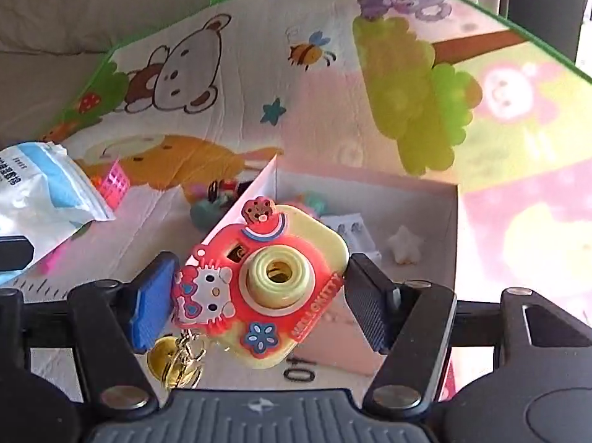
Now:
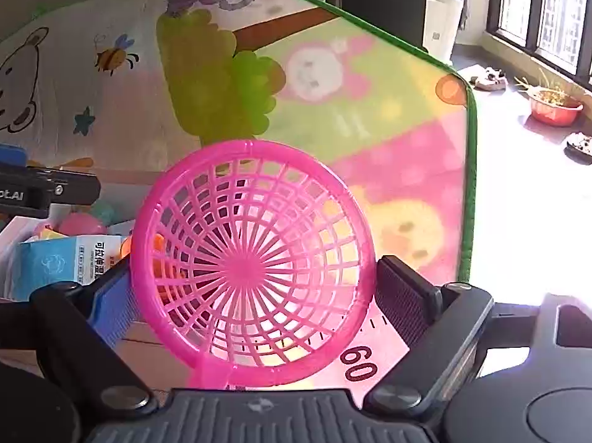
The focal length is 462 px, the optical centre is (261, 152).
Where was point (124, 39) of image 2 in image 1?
[319, 36]
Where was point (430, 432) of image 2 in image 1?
on the gripper
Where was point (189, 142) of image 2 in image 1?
[386, 144]
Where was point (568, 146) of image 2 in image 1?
out of view
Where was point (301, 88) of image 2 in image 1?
[495, 106]
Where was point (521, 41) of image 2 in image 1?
out of view
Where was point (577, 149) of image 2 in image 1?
out of view
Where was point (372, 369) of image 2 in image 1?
hidden
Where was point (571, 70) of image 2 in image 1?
out of view
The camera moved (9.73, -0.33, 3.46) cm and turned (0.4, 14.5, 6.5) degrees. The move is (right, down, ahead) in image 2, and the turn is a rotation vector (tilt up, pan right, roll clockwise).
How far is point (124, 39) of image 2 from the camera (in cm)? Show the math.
Match in image 1: (319, 36)
Lens distortion: too large to triangulate
Depth by eye ≈ 65.7 cm
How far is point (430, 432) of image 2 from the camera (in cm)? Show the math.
Match in image 1: it moves with the camera, so can't triangulate
Depth by eye ≈ 5.0 cm
